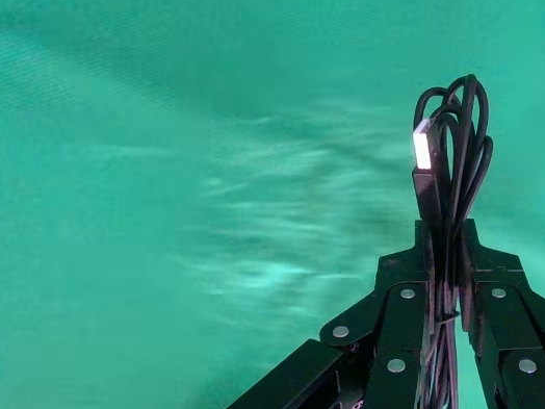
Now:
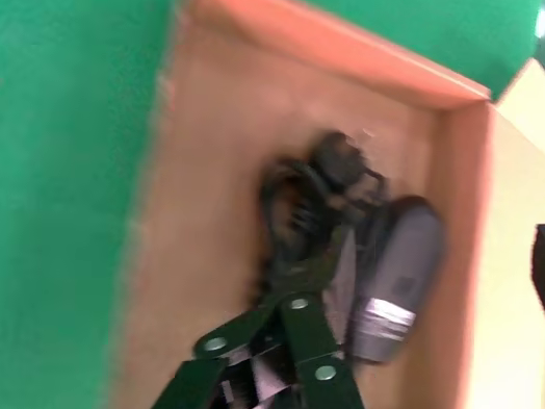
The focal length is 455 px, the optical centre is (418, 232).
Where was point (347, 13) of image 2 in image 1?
out of view
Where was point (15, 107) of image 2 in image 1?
out of view
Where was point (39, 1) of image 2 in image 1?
out of view
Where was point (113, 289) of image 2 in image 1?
out of view
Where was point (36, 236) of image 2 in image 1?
out of view
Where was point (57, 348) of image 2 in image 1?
out of view
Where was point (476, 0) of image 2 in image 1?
out of view
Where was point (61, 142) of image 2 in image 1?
out of view
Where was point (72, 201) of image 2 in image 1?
out of view
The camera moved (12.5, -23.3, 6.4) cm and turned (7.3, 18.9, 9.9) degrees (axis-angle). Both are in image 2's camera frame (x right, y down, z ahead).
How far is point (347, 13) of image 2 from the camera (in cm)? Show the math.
In image 1: out of view, so can't triangulate
Depth ≈ 28.9 cm
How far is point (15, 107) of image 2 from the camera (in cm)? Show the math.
In image 1: out of view, so can't triangulate
Depth ≈ 19.0 cm
